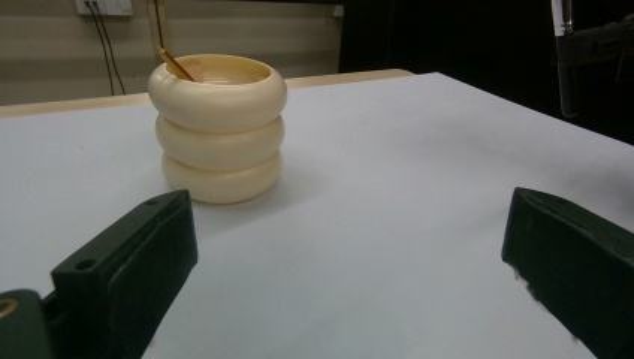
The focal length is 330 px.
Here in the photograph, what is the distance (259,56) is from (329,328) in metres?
1.631

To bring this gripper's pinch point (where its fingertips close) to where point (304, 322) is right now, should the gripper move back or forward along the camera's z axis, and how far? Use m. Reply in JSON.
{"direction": "forward", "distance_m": 0.077}

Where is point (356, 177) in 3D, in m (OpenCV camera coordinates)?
(0.039, -0.002, 0.326)

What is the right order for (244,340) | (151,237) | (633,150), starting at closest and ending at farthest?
(151,237), (244,340), (633,150)

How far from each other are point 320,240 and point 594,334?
194 mm

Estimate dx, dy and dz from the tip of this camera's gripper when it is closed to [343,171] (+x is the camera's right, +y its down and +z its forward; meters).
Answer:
(0.017, -0.016, 0.218)

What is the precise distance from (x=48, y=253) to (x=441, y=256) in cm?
27.3

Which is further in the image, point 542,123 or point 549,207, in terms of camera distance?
point 542,123

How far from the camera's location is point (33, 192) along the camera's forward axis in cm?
25.4

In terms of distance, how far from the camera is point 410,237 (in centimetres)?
26.2

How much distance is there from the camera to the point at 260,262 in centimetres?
22.3

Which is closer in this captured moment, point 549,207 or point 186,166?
point 549,207

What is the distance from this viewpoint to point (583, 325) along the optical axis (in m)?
0.062

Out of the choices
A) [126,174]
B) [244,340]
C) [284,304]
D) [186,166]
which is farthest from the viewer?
[126,174]

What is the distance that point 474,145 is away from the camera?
41.6 cm

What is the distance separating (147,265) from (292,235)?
185 mm

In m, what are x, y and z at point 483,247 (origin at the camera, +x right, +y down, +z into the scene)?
(0.134, 0.055, 0.261)

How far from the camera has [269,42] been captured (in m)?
1.627

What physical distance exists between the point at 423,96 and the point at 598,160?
259 mm

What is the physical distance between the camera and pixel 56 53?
3.693 ft

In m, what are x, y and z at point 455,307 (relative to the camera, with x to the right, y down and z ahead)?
(0.090, 0.083, 0.210)

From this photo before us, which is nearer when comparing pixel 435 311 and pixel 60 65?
pixel 435 311

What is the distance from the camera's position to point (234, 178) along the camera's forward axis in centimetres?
25.0

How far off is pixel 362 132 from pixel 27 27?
126.8 cm

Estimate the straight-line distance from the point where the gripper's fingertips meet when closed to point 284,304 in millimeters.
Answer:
113

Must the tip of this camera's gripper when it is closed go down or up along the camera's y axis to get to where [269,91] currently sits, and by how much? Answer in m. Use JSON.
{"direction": "up", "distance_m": 0.072}

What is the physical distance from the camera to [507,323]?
0.670ft
